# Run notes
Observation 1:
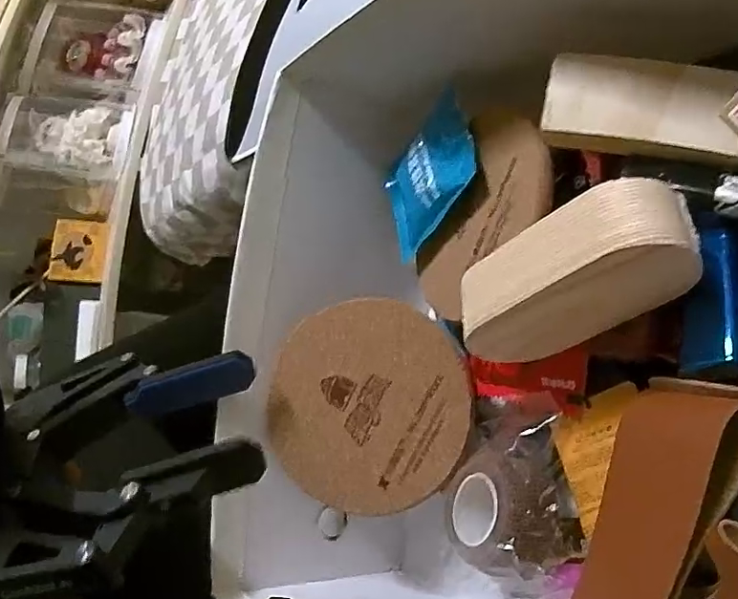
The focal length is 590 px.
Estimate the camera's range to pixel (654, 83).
0.172 meters.

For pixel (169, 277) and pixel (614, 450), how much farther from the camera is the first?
0.779 meters.

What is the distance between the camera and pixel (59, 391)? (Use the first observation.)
0.254 meters.

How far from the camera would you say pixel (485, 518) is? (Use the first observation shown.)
0.214 meters.

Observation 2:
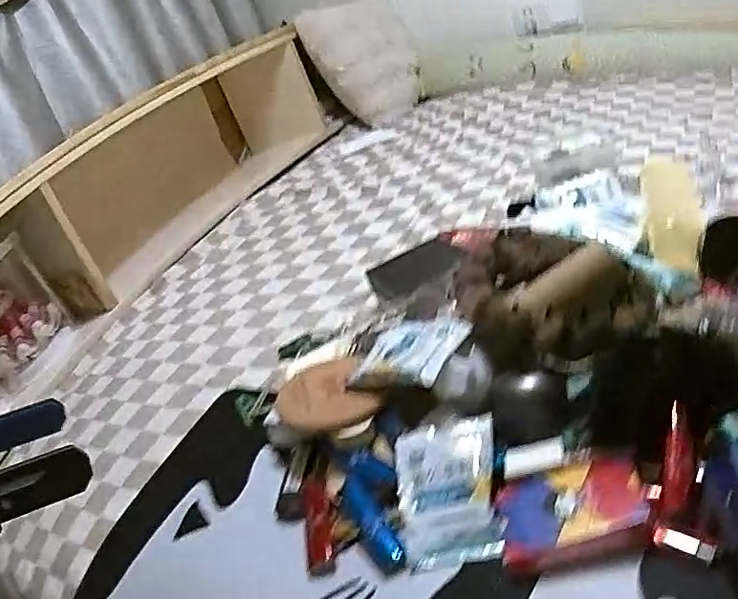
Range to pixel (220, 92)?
1.439 meters.

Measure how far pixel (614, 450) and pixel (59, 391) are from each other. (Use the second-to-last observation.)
0.242 meters.

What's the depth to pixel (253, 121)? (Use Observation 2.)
1.456 meters.

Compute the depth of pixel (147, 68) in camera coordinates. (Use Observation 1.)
0.852 meters.

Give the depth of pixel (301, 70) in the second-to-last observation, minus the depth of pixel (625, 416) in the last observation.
-0.061 meters.

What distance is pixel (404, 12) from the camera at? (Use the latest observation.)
1.471 meters.

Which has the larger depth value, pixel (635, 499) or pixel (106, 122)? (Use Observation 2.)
Pixel (106, 122).

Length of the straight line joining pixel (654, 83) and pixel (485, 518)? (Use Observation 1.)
0.173 meters.

